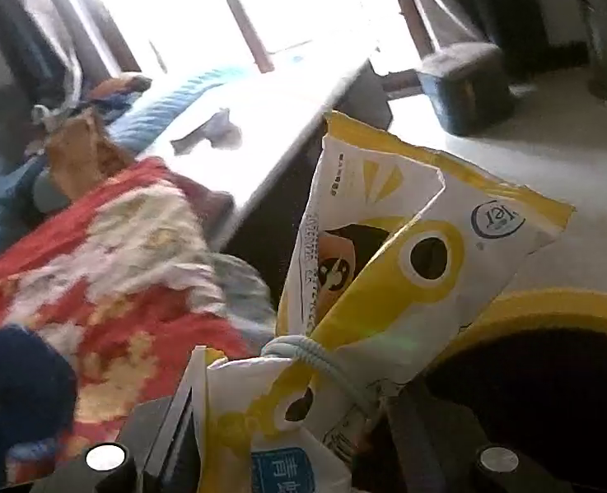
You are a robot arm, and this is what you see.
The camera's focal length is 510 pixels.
Depth to the spot at pixel 566,285, please.
The spot at pixel 566,285 sits about 97.5 centimetres away.
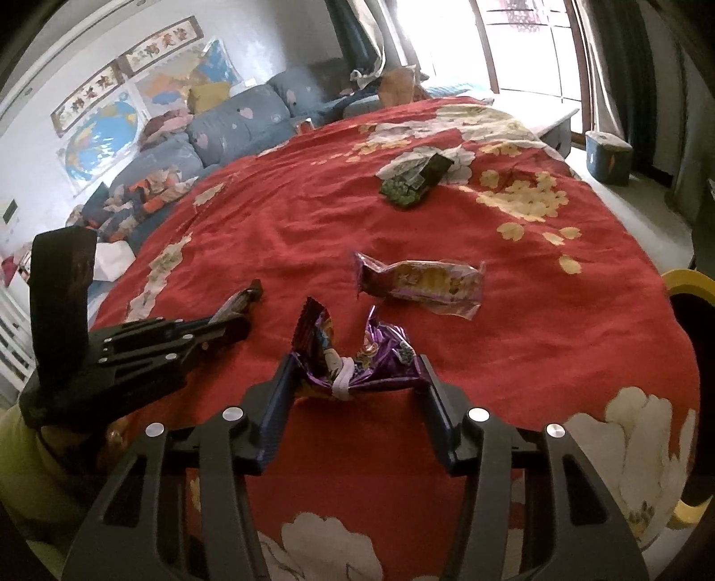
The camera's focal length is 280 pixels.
Depth to the spot at pixel 462,360, please.
The spot at pixel 462,360 sits about 12.5 centimetres away.
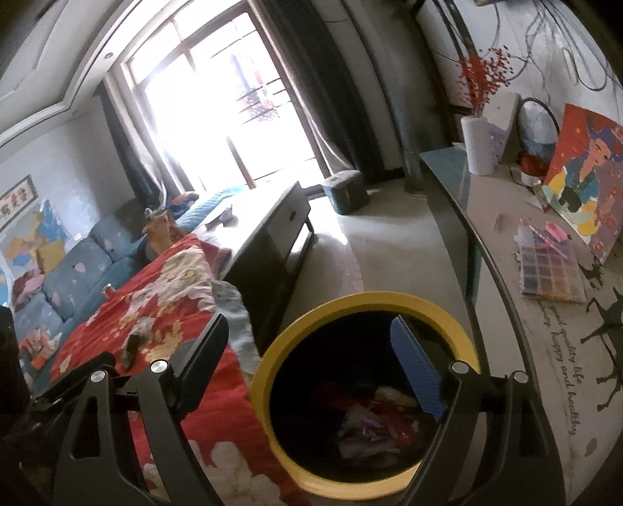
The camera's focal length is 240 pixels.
Depth to the spot at pixel 428,267, please.
The spot at pixel 428,267 sits about 100.2 centimetres away.
